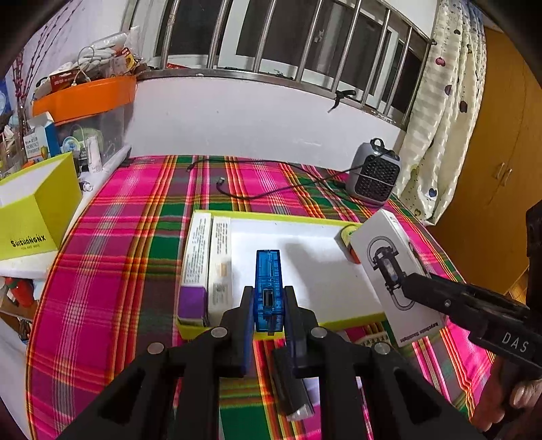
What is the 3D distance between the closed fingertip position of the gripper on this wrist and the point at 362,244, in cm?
9.0

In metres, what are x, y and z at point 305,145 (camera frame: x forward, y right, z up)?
(0.679, 0.129, 0.328)

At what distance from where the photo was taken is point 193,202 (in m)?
0.316

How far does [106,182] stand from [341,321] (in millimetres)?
463

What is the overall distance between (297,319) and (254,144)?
0.647m

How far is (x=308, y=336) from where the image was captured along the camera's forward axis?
0.078 meters

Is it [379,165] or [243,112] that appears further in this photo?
[243,112]

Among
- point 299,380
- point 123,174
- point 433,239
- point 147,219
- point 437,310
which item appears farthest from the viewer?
point 433,239

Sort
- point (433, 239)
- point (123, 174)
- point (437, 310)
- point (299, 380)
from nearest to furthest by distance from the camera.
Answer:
point (437, 310)
point (299, 380)
point (123, 174)
point (433, 239)

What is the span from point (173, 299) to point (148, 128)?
1.862 ft

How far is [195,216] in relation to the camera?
233 millimetres

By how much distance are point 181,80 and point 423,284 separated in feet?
2.235

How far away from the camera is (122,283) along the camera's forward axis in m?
0.186

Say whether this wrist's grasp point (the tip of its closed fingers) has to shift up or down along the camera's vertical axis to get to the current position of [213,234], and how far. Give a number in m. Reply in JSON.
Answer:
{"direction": "up", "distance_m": 0.038}

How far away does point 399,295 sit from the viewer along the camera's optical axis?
133mm

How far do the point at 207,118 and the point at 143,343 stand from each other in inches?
23.83

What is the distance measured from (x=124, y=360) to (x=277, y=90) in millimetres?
713

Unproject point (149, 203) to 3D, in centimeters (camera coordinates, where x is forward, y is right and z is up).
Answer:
(29.5, -19.3, 5.5)

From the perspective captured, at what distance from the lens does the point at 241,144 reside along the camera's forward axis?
0.625m

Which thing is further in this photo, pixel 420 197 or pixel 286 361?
pixel 420 197

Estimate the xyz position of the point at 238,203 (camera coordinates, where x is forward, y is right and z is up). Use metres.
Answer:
(0.330, -0.049, 0.055)

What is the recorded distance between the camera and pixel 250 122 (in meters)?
0.583

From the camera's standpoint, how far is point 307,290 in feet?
0.761

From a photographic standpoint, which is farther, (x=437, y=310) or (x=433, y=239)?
(x=433, y=239)

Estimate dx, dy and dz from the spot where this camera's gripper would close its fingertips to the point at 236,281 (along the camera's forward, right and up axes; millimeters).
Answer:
(91, -35, -14)

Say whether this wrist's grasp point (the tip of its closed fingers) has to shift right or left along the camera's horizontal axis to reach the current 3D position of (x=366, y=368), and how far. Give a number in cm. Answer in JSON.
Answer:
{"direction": "right", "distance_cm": 3.8}

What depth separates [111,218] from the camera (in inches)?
9.89
